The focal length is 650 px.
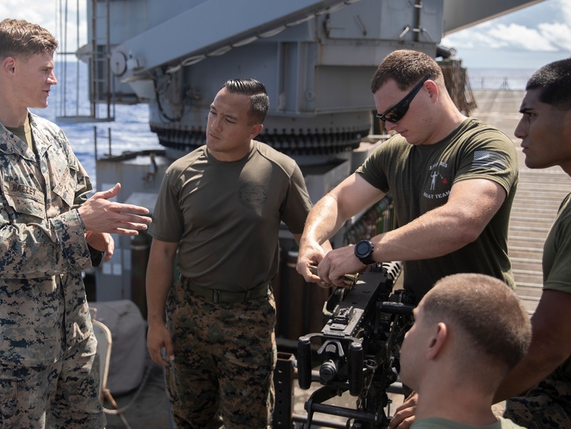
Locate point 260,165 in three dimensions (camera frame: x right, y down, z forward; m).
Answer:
(-0.14, -0.26, 3.46)

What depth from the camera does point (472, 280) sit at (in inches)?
70.8

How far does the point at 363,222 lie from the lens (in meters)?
9.33

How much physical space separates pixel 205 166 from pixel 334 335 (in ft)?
5.28

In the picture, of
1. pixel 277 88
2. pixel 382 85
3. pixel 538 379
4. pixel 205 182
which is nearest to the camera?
pixel 538 379

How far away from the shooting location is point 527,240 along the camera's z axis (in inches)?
239

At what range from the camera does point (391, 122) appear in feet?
9.15

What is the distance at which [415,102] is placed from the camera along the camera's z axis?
2.71m

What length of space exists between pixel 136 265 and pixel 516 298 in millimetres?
7657

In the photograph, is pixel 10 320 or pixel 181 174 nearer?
pixel 10 320

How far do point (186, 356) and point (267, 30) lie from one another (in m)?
4.59

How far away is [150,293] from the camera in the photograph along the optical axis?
3.55 meters

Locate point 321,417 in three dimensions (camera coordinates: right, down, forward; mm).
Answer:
(272, 1542, 4908)

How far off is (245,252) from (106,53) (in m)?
6.22

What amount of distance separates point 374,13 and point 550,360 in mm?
6626

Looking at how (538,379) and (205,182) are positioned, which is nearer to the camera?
(538,379)

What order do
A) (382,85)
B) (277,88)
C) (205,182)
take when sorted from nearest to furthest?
(382,85), (205,182), (277,88)

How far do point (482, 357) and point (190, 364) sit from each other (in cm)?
208

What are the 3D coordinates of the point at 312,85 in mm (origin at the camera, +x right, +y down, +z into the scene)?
(314, -1522, 7616)

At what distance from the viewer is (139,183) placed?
29.4 ft

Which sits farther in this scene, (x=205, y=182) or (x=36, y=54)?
(x=205, y=182)

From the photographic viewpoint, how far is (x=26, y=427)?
9.43 feet

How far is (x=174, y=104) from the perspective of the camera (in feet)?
27.5
